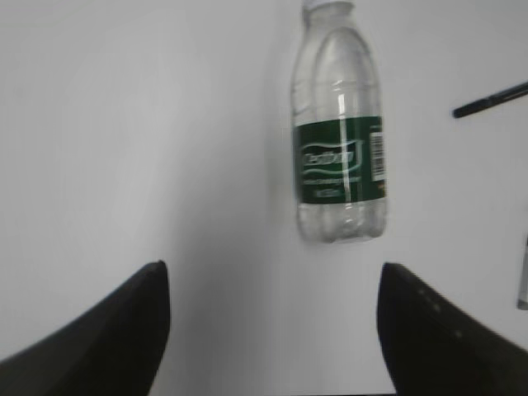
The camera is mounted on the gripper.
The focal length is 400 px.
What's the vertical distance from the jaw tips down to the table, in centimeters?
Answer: To bring its tips level with the table, the hand must descend 18 cm.
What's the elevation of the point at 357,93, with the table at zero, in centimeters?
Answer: Relative to the table, the height of the point at 357,93 is 5 cm.
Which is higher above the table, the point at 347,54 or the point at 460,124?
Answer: The one that's higher is the point at 347,54.
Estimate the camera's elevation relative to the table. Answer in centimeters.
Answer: The lens's height over the table is 29 cm.
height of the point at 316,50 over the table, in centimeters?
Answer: The point at 316,50 is 3 cm above the table.
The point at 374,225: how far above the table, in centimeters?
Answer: The point at 374,225 is 4 cm above the table.
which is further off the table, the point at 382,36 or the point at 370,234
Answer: Of the point at 382,36 and the point at 370,234, the point at 370,234 is higher.
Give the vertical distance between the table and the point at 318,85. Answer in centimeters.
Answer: Relative to the table, the height of the point at 318,85 is 4 cm.
